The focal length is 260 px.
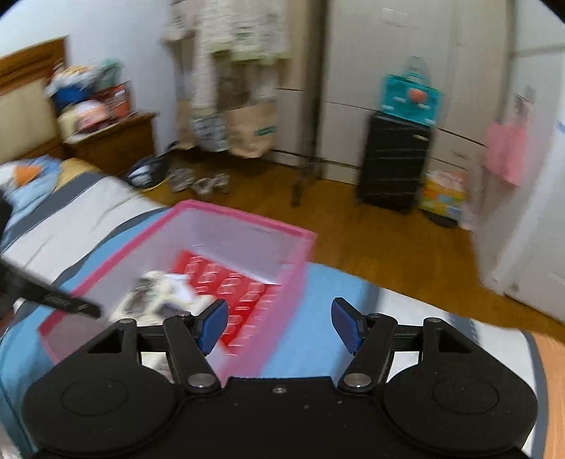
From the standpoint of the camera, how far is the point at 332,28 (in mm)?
1035

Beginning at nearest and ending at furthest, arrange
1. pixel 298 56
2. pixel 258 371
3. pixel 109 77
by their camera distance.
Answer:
1. pixel 258 371
2. pixel 109 77
3. pixel 298 56

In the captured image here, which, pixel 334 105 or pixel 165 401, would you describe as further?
pixel 334 105

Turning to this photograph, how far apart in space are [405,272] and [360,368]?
43.53 inches

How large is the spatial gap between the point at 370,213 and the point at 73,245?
131.5 centimetres

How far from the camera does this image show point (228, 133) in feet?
4.588

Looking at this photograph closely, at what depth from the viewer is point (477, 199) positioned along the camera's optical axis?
3.900 ft

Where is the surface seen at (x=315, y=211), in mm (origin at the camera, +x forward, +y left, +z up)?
(1342, -178, 171)

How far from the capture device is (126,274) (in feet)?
1.002

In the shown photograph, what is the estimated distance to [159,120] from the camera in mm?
1437

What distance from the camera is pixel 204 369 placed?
0.199 feet

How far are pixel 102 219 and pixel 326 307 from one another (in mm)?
532

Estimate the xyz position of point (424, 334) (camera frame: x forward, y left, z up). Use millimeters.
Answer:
(75, -48, -30)

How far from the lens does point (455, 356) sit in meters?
0.058

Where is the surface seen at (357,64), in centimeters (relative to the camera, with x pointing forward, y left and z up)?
(112.6, -40.9, 96.0)

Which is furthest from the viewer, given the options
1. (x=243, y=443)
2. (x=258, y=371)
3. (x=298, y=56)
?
(x=298, y=56)

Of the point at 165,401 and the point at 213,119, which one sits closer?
the point at 165,401

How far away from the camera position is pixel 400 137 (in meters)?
1.125

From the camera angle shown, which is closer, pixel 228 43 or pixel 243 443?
pixel 243 443

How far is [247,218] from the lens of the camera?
0.353m

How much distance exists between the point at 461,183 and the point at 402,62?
75.9 cm

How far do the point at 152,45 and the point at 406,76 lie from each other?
1453mm

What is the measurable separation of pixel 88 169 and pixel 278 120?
1.196m
